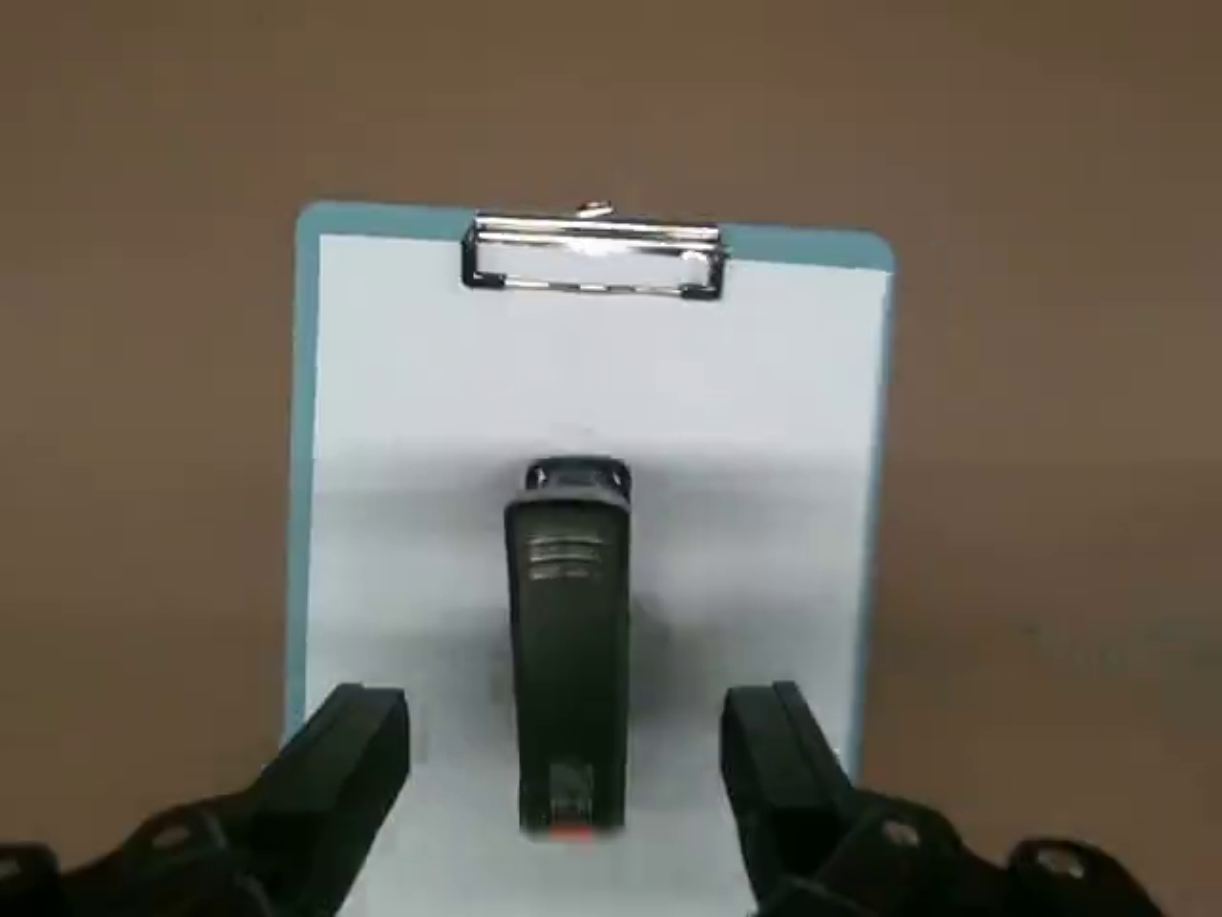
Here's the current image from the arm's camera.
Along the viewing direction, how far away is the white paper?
10.8 inches
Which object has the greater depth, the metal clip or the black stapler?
the metal clip
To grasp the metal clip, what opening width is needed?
1.3 inches
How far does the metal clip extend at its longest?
3.8 inches
